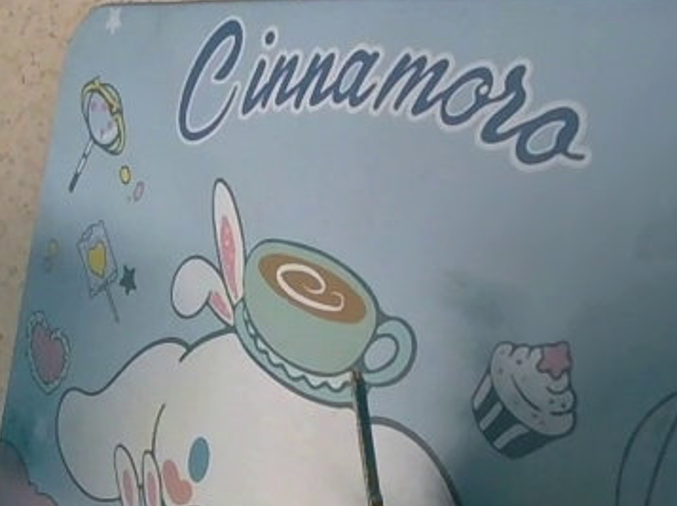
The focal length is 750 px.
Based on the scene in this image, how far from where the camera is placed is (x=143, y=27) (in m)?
0.156

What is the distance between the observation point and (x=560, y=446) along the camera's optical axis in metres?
0.089

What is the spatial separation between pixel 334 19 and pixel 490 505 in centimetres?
7.7

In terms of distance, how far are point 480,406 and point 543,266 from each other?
2.0 cm

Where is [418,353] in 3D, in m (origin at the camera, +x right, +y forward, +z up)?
(0.011, 0.104, -0.014)

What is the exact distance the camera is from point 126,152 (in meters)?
0.156

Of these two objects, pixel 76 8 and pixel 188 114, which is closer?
pixel 188 114

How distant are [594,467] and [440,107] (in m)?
0.053

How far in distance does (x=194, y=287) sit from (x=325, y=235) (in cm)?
3.3

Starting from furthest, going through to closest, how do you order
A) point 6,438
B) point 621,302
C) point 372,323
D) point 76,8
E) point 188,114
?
1. point 76,8
2. point 6,438
3. point 188,114
4. point 372,323
5. point 621,302

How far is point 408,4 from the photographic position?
11.1 centimetres

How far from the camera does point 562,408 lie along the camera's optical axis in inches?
3.51

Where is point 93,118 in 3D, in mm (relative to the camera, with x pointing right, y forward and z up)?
(-53, 165, 29)

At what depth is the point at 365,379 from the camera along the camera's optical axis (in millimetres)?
109

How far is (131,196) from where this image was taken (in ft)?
0.503

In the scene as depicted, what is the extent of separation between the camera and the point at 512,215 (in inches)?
3.78

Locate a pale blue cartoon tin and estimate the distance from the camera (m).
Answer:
(626, 395), 0.084 m

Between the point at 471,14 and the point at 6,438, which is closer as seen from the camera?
the point at 471,14
